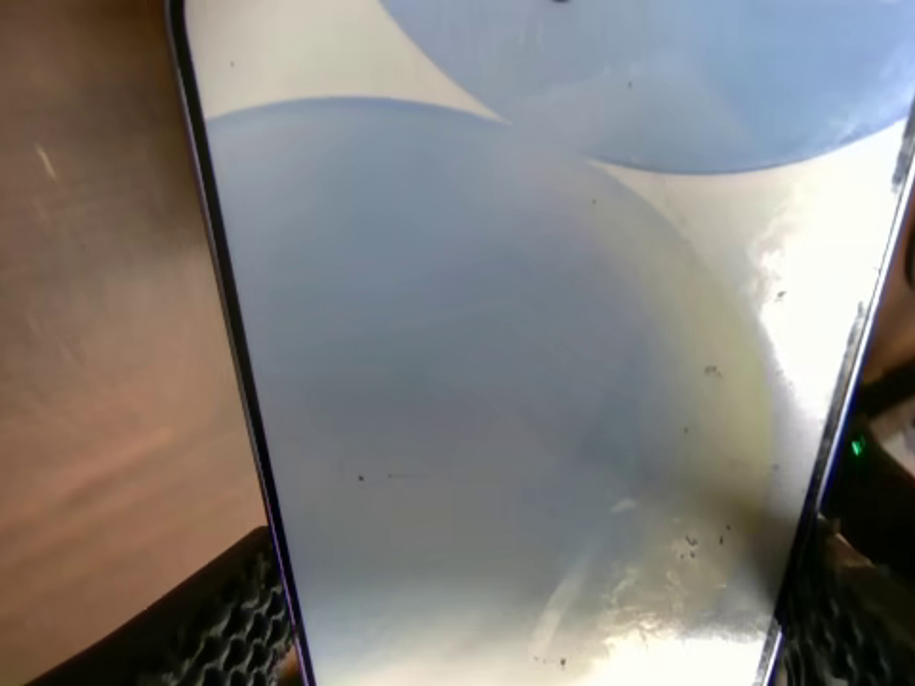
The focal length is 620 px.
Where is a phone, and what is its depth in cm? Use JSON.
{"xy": [553, 199], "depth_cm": 6.7}
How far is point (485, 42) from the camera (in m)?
0.060
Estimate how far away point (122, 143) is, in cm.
11.8
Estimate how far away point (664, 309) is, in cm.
7.3
